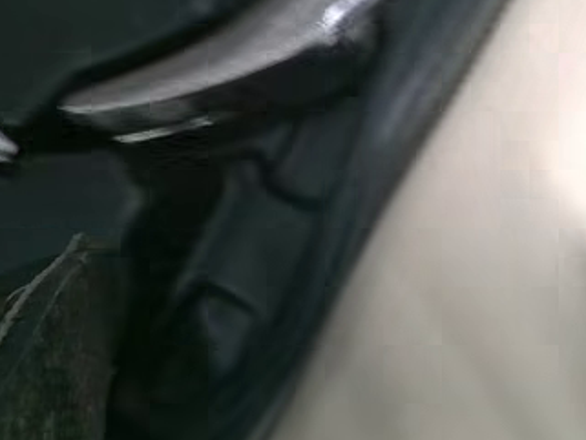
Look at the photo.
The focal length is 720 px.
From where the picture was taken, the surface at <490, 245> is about 4.5 inches away.
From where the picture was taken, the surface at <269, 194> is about 4.5 inches away.
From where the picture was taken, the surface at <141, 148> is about 4.6 inches away.
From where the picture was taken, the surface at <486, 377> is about 4.3 inches away.
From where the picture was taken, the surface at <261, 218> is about 4.5 inches away.
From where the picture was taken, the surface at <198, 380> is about 4.4 inches away.
